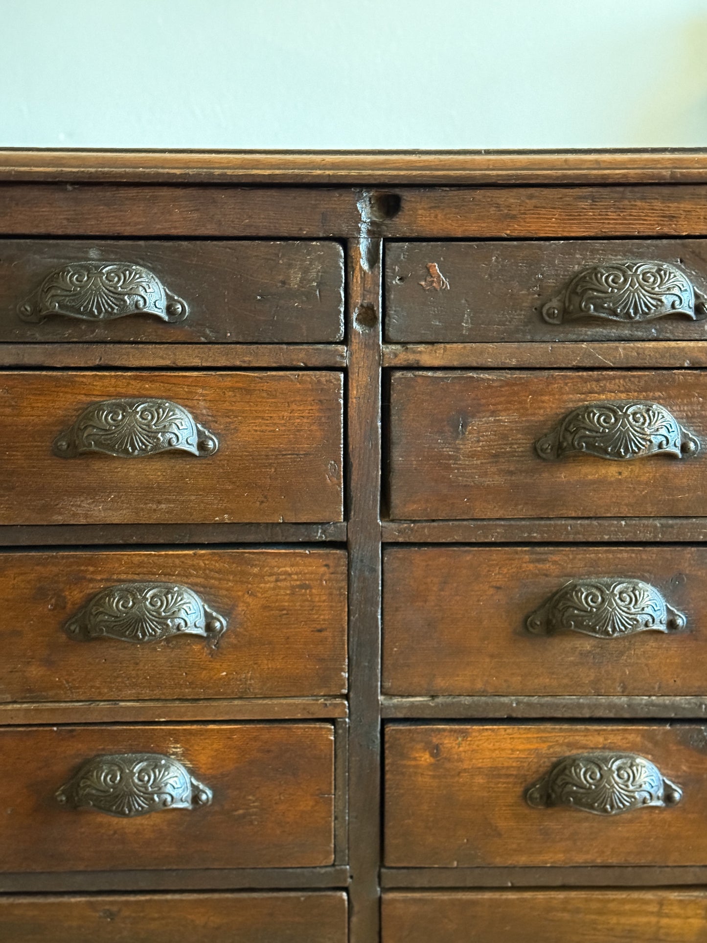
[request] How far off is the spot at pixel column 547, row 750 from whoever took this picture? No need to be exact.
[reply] Approximately 636 mm.
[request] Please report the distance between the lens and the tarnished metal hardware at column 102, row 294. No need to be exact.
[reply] Approximately 586 mm.
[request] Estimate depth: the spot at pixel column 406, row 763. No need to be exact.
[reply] Approximately 632 mm.
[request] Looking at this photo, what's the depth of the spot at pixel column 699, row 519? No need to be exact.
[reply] Approximately 616 mm.
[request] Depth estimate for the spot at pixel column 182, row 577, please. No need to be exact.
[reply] Approximately 617 mm.
